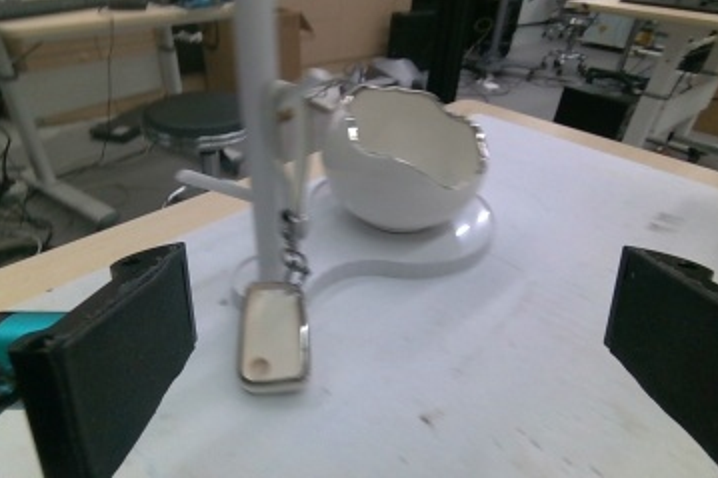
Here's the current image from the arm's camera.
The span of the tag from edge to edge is 1.6 in.
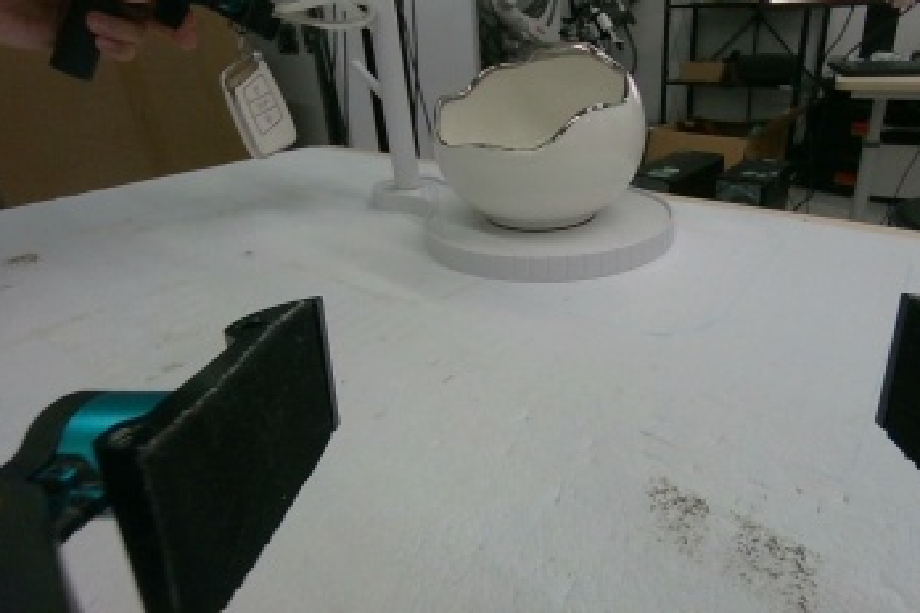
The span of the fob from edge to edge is 1.5 in.
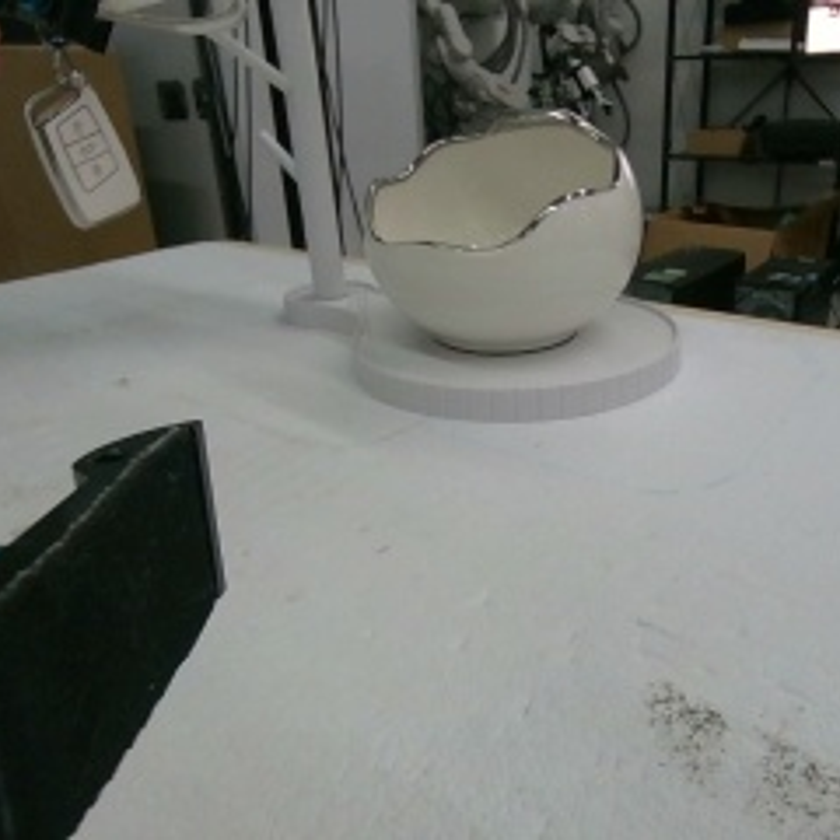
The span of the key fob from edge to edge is 1.3 in.
